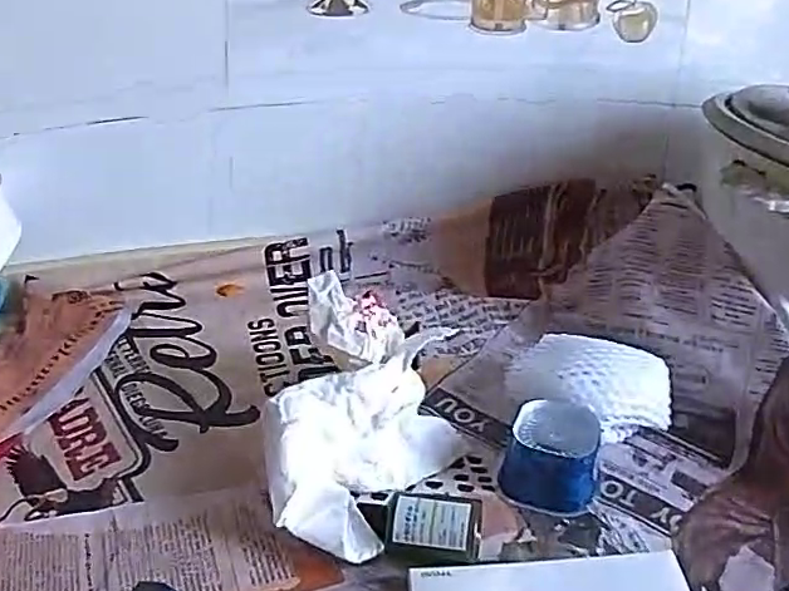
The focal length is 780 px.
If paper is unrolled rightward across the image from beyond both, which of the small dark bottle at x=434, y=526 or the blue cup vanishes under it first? the small dark bottle
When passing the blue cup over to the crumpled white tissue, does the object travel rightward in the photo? no
